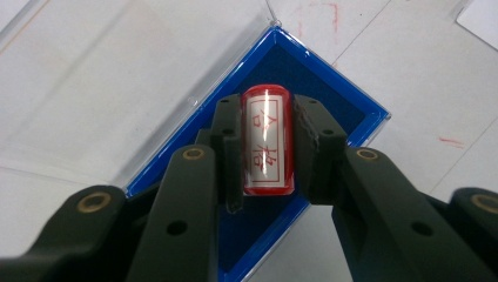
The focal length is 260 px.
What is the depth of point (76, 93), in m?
0.173
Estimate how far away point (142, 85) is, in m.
0.170
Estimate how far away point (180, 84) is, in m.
0.167
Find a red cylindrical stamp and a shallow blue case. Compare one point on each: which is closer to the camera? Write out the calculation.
Red cylindrical stamp: at (267, 102), depth ≈ 9.8 cm
Shallow blue case: at (278, 61), depth ≈ 14.8 cm
Comparison: 9.8 < 14.8
Closer to the camera: red cylindrical stamp
